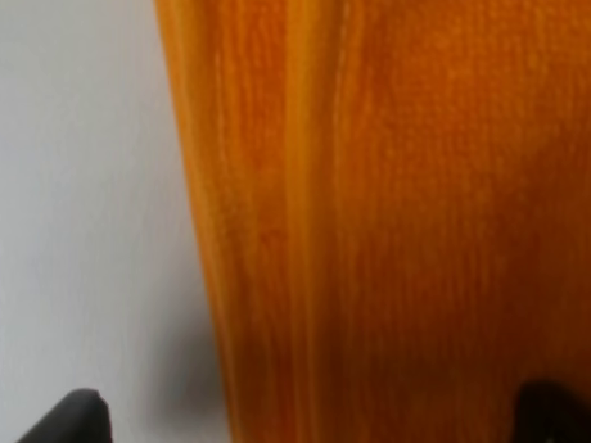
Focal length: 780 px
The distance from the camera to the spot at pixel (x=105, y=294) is 14 centimetres.
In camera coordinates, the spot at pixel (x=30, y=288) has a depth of 14 centimetres.
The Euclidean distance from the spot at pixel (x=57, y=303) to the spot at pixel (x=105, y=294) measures 1 centimetre.
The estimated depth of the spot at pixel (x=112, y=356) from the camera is 14 centimetres.
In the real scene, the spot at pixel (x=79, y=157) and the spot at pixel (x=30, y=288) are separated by 3 centimetres, point to point.
